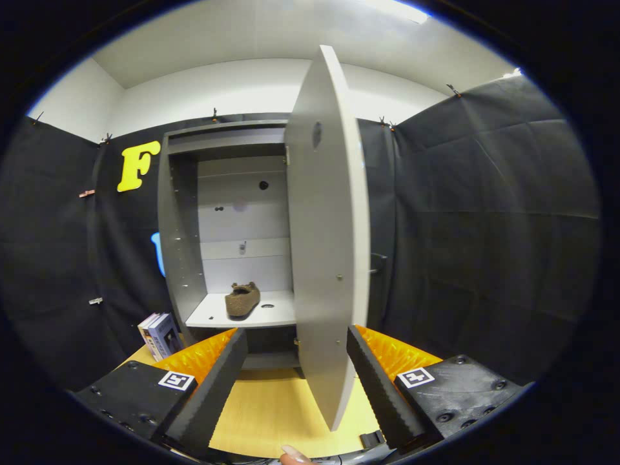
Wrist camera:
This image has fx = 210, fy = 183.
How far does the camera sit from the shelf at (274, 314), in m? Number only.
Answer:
0.566
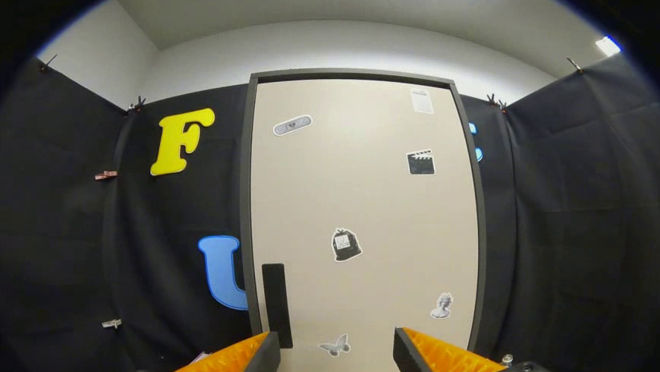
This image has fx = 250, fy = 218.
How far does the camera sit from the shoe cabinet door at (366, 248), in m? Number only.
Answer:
0.323
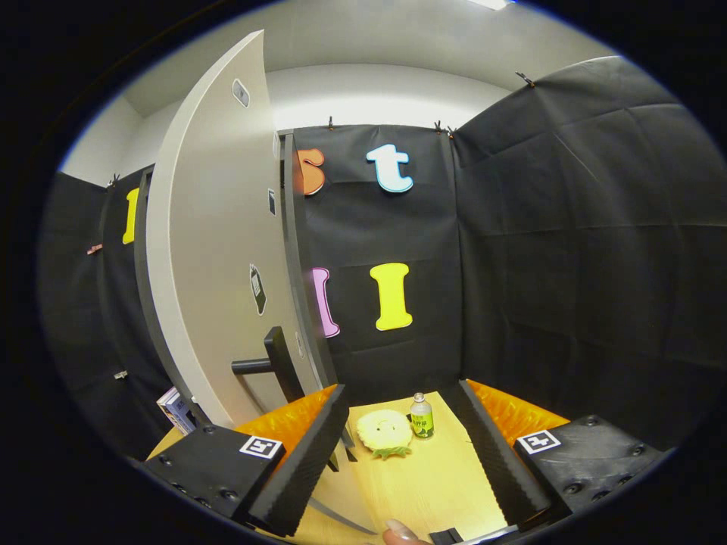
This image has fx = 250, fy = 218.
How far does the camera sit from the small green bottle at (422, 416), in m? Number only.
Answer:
0.602
